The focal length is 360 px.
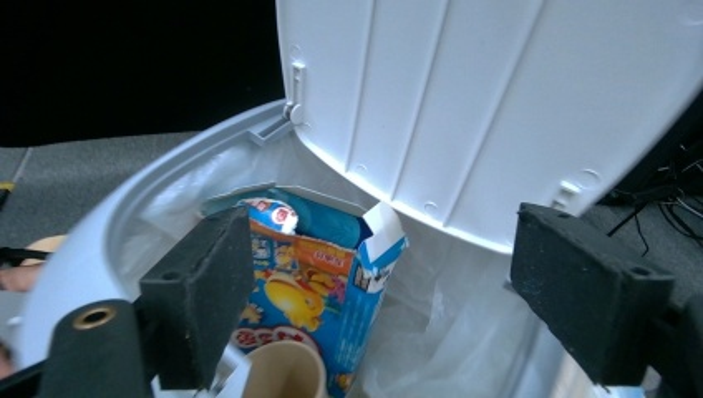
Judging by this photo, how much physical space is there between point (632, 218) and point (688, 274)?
10.49 inches

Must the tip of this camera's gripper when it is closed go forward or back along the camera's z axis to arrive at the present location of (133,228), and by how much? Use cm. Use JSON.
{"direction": "forward", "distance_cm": 5.2}

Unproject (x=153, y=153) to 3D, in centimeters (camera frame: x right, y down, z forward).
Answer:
(-87.6, -20.1, 159.2)

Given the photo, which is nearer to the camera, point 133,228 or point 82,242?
point 82,242

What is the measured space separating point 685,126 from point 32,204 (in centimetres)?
239.5

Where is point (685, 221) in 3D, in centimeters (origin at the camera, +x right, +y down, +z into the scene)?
(137.0, 9.3, 146.6)

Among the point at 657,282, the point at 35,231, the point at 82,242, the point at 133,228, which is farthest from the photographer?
the point at 35,231

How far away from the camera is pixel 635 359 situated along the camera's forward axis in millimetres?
69

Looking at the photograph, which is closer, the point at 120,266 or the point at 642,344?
the point at 642,344

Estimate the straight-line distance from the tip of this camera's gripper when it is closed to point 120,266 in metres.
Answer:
0.110

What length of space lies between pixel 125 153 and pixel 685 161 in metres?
2.335

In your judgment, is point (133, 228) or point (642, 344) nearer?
point (642, 344)

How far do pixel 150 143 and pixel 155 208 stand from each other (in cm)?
168.5

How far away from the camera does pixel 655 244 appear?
54.30 inches

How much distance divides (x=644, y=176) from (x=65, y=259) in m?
1.806

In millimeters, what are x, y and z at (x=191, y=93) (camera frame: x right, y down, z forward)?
(-581, -383, 1309)

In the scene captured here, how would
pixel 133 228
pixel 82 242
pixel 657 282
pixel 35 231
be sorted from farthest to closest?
pixel 35 231, pixel 133 228, pixel 82 242, pixel 657 282

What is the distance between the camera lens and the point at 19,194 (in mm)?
1369

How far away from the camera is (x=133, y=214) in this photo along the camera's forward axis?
165 millimetres

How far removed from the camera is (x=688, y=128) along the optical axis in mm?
1297

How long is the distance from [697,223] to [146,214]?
78.42 inches

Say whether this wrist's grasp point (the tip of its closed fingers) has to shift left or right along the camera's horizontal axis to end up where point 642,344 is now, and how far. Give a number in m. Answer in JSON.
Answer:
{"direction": "right", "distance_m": 0.047}

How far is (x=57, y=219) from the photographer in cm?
130.5

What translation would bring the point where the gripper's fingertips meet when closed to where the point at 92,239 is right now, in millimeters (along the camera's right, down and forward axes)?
(-113, 10, 31)

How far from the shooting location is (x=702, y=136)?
1358 millimetres

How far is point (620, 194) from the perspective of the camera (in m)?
1.478

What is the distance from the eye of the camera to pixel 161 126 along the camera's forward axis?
140.3cm
